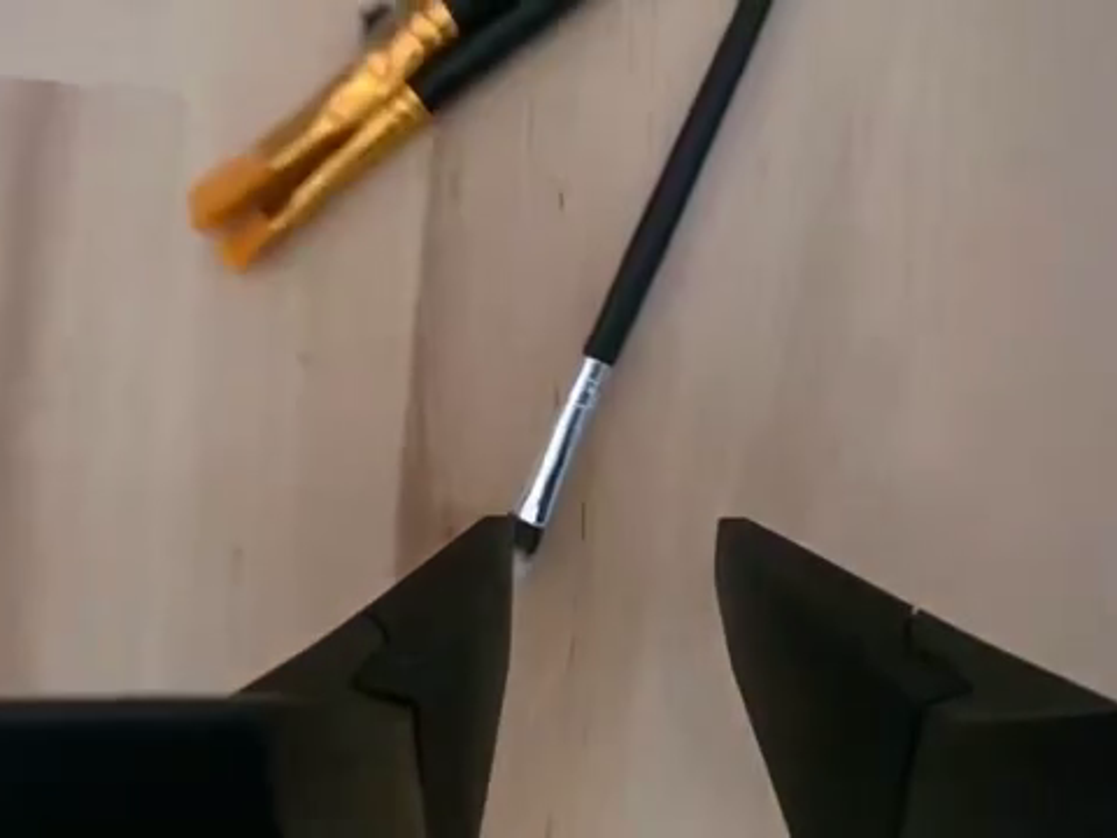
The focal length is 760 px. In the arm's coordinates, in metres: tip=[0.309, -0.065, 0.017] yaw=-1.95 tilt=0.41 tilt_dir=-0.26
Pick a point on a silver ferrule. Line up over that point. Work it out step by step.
Silver ferrule: at (548, 485)
Spot straight below the gripper: (614, 538)
Gap right in the picture ≈ -0.013 m
Gap up in the picture ≈ 0.010 m
Picture right, in the arm's axes = (cos(yaw), sin(yaw)) = (cos(-1.95), sin(-1.95)) = (-0.370, -0.929)
Picture up, in the arm's axes = (-sin(yaw), cos(yaw)) = (0.929, -0.370)
Move = gap right × picture right + gap up × picture up = -0.013 × (-0.370, -0.929) + 0.010 × (0.929, -0.370) = (0.014, 0.008) m
New position = tip + move = (0.309, -0.065) + (0.014, 0.008) = (0.323, -0.057) m
Length of the move = √(0.014² + 0.008²) = 0.016 m
Lined up before moving (within 0.02 m)? 0.016 < 0.02, so yes
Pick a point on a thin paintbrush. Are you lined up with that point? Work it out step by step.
Thin paintbrush: at (734, 54)
Spot straight below the gripper: (614, 538)
Gap right in the picture ≈ 0.022 m
Gap up in the picture ≈ 0.087 m
Picture right, in the arm's axes = (cos(yaw), sin(yaw)) = (cos(-1.95), sin(-1.95)) = (-0.370, -0.929)
Picture up, in the arm's axes = (-sin(yaw), cos(yaw)) = (0.929, -0.370)
Move = gap right × picture right + gap up × picture up = 0.022 × (-0.370, -0.929) + 0.087 × (0.929, -0.370) = (0.073, -0.053) m
New position = tip + move = (0.309, -0.065) + (0.073, -0.053) = (0.382, -0.118) m
Length of the move = √(0.073² + (-0.053)²) = 0.090 m
Lined up (within 0.02 m)? 0.090 ≥ 0.02, so no
